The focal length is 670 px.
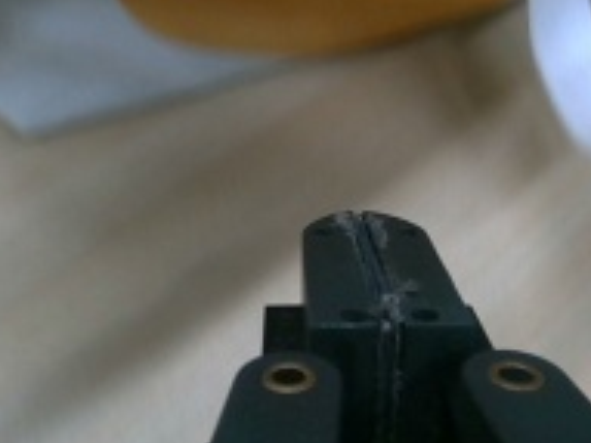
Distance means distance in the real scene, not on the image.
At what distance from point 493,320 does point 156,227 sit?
0.300 feet

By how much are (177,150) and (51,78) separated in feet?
0.127

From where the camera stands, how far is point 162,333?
0.164 m

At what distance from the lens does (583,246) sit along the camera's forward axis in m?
0.186

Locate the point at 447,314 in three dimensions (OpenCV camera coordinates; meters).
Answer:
(0.018, 0.011, 0.081)

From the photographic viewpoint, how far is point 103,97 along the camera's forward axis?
0.187 metres

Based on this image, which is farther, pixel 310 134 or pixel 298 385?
pixel 310 134

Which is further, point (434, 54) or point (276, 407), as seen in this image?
point (434, 54)

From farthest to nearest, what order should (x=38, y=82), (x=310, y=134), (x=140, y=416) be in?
(x=310, y=134), (x=38, y=82), (x=140, y=416)

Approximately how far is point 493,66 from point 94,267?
141mm

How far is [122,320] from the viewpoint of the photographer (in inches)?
6.51

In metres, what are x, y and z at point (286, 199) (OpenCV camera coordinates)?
(-0.002, -0.006, 0.187)

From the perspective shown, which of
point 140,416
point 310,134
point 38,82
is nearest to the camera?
point 140,416

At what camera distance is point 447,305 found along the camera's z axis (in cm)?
8.3

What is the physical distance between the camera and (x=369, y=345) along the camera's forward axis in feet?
0.260

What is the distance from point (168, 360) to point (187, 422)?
16 mm

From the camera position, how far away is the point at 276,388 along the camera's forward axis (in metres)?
0.070

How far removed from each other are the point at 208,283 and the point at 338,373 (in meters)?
0.103

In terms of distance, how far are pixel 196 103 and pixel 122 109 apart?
2.2 centimetres

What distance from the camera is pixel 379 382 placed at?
80 mm

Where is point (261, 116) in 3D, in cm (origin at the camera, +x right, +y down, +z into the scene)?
(-1.0, -3.2, 20.3)

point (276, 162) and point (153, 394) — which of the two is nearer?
point (153, 394)

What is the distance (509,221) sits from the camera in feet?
0.618
